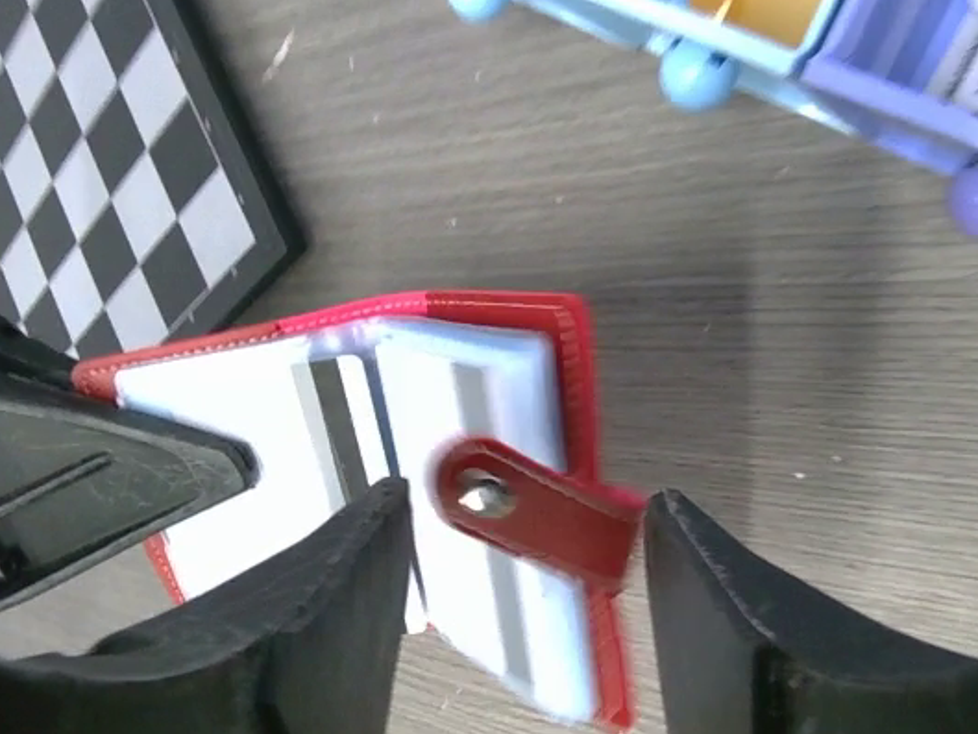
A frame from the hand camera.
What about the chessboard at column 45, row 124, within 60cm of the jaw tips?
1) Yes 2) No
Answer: 1)
